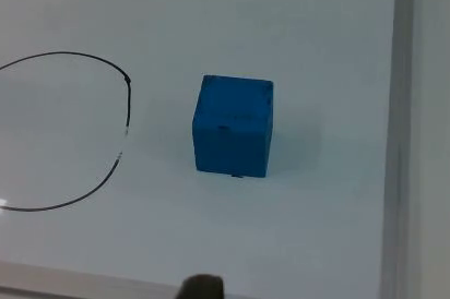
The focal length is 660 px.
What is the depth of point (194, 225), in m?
0.444
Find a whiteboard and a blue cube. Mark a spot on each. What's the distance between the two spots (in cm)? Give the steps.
Whiteboard: pixel (96, 34), depth ≈ 57.1 cm
Blue cube: pixel (233, 121), depth ≈ 43.2 cm
Difference across the image ≈ 14.4 cm
Depth difference = 57.1 - 43.2 = 13.9 cm
Straight-line distance = √(difference across the image² + depth difference²) = √(14.4² + 13.9²) = 20.0 cm
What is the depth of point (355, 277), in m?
0.416
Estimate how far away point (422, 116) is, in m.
0.512
